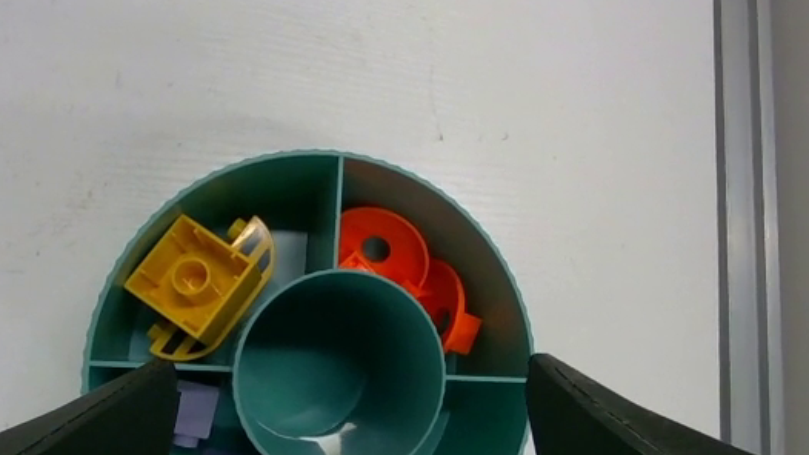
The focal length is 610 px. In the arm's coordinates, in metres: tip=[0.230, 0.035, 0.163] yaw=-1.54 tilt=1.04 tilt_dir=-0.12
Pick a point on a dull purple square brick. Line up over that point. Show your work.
Dull purple square brick: at (200, 398)
Spot straight below the gripper: (291, 376)
Gap right in the picture ≈ -0.037 m
Gap up in the picture ≈ -0.009 m
Picture right, in the arm's axes = (cos(yaw), sin(yaw)) = (cos(-1.54), sin(-1.54)) = (0.031, -1.000)
Picture up, in the arm's axes = (-sin(yaw), cos(yaw)) = (1.000, 0.031)
Move = gap right * picture right + gap up * picture up = -0.037 * (0.031, -1.000) + (-0.009) * (1.000, 0.031) = (-0.010, 0.037) m
Target = tip + move = (0.230, 0.035) + (-0.010, 0.037) = (0.220, 0.072) m
Length of the move = sqrt((-0.010)^2 + 0.037^2) = 0.038 m
Lined up before moving (within 0.02 m)? 0.038 >= 0.02, so no
